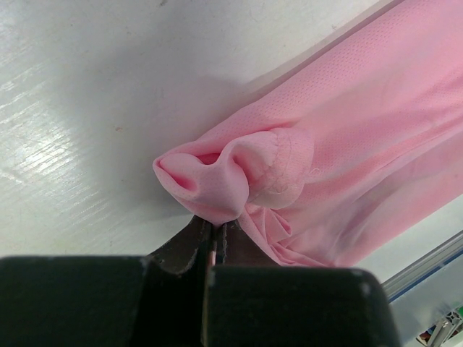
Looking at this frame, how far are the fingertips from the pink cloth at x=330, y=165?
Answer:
approximately 6.3 cm
